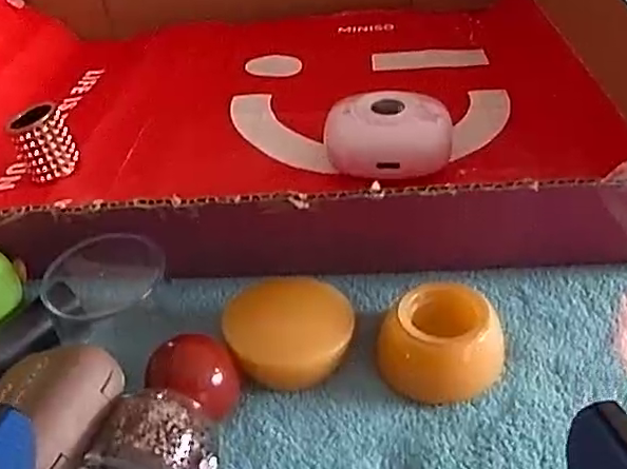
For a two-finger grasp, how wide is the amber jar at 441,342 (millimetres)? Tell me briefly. Probably around 36 mm.
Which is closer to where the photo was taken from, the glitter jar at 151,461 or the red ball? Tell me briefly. It's the glitter jar.
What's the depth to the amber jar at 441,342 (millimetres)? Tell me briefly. Estimated at 166 mm.
